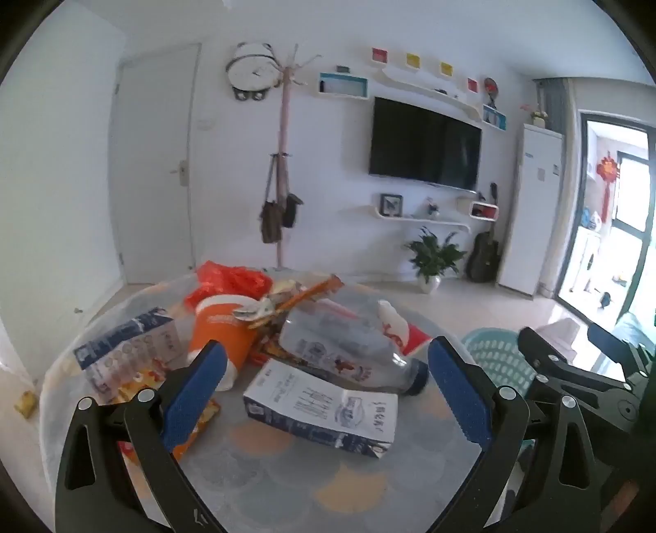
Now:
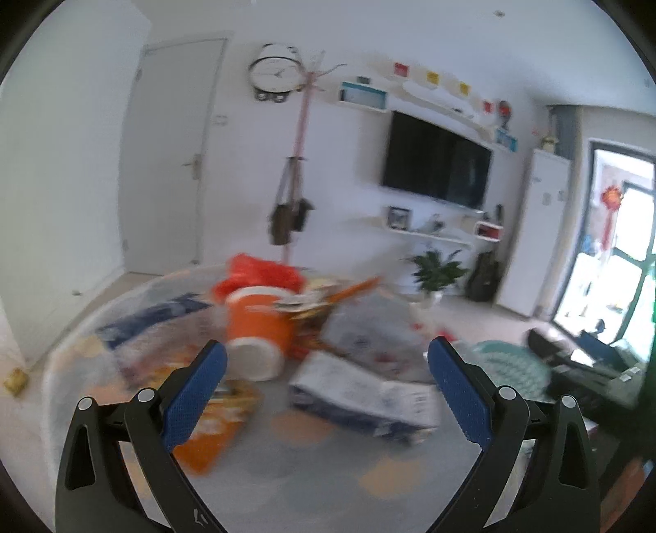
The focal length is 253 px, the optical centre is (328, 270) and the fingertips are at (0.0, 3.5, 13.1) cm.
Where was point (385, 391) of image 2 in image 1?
[342, 401]
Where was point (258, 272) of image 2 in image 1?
[224, 279]
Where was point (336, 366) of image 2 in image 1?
[293, 375]
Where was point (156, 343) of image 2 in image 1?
[126, 359]
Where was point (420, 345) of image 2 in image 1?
[387, 348]
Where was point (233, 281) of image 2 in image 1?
[203, 290]
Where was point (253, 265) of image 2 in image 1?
[220, 272]
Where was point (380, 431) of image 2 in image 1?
[338, 442]
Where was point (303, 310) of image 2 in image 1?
[257, 319]
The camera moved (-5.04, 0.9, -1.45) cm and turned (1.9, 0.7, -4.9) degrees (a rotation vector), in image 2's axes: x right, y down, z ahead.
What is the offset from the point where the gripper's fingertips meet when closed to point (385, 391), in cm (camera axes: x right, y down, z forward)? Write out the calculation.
Match in image 1: (342, 401)
Lens distortion: too large to triangulate
Depth by eye ≈ 20.5 cm
Right of the camera ≈ 5.1 cm
Down from the camera ≈ 10.8 cm
Offset = (right, down, depth) - fingertips = (5.1, 10.8, 20.5) - (0.0, 3.5, 13.1) = (5.1, 7.3, 7.4) cm
Is that point where the fingertips would close? no
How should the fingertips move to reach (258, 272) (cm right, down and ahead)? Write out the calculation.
Match in image 1: (224, 279)
Lens distortion: too large to triangulate
Depth by eye ≈ 35.0 cm
Right of the camera ≈ -9.9 cm
Down from the camera ≈ 0.2 cm
Offset = (right, down, depth) - fingertips = (-9.9, 0.2, 35.0) - (0.0, 3.5, 13.1) = (-9.9, -3.3, 21.9) cm
Is that point where the fingertips would close? no
